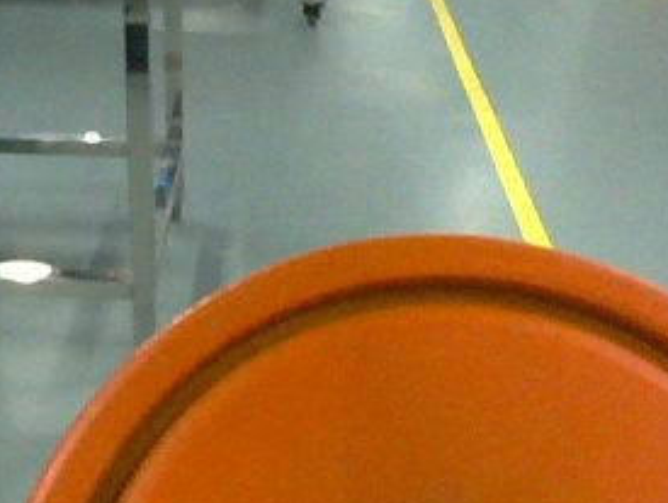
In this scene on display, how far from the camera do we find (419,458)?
8.3 centimetres

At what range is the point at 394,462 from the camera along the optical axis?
83 millimetres

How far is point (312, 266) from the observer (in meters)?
0.081

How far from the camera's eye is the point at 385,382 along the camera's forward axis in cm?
8.3

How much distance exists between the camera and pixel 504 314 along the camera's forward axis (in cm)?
8.2

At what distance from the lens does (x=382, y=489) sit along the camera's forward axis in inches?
3.27
